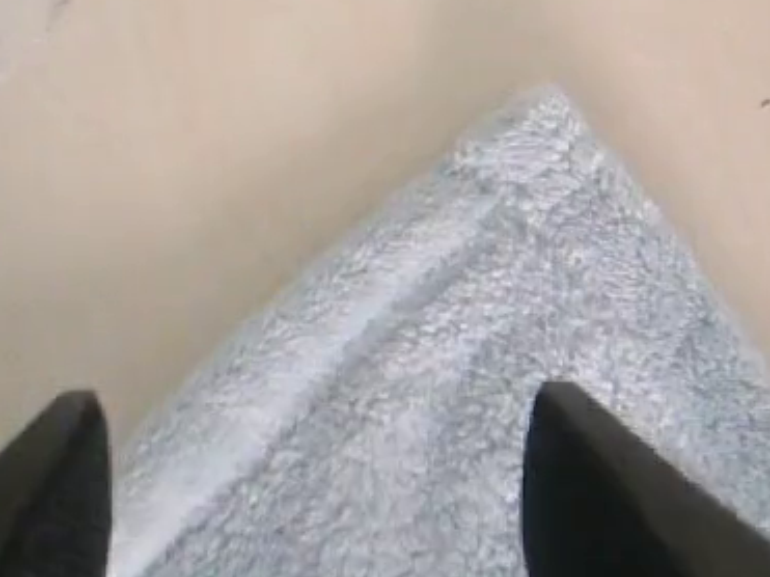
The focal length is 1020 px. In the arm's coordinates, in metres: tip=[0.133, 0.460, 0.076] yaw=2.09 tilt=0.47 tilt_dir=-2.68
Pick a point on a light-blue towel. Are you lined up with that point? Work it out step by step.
Light-blue towel: pixel (488, 420)
Where the gripper would land: (297, 411)
Gap right in the picture ~ 0.034 m
Gap up in the picture ~ -0.001 m
Picture right, in the arm's axes = (cos(yaw), sin(yaw)) = (cos(2.09), sin(2.09)) = (-0.496, 0.868)
Picture up, in the arm's axes = (-sin(yaw), cos(yaw)) = (-0.868, -0.496)
Move = gap right * picture right + gap up * picture up = 0.034 * (-0.496, 0.868) + (-0.001) * (-0.868, -0.496) = (-0.016, 0.030) m
Target = tip + move = (0.133, 0.460) + (-0.016, 0.030) = (0.117, 0.490) m
Length of the move = sqrt((-0.016)**2 + 0.030**2) = 0.034 m
Lined up (within 0.02 m)? 0.034 >= 0.02, so no
